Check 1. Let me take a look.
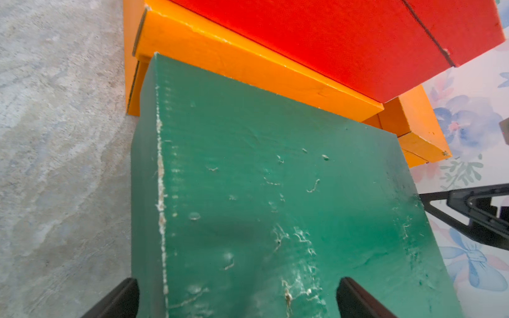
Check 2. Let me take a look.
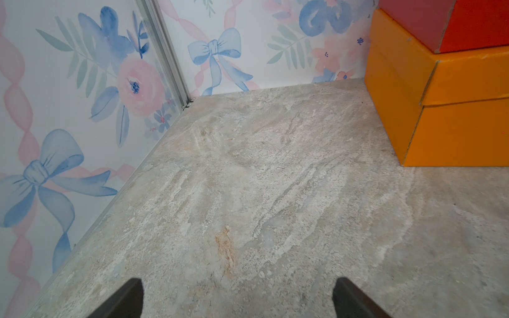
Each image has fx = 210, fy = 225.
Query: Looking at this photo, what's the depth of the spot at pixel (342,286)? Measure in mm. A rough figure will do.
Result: 89mm
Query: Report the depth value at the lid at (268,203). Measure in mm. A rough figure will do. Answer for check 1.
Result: 126mm
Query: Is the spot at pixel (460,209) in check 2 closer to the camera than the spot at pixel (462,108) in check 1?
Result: yes
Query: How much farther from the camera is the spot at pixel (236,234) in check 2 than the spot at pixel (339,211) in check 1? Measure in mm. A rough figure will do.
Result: 72mm
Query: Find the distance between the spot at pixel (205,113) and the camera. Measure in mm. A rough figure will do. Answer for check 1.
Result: 121mm
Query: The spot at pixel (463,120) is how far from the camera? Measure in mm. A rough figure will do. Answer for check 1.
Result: 586mm
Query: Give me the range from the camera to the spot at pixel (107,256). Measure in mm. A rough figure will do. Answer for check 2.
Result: 240mm
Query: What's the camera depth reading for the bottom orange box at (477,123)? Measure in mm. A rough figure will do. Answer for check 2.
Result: 220mm
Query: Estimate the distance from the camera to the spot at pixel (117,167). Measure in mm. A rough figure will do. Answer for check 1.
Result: 186mm
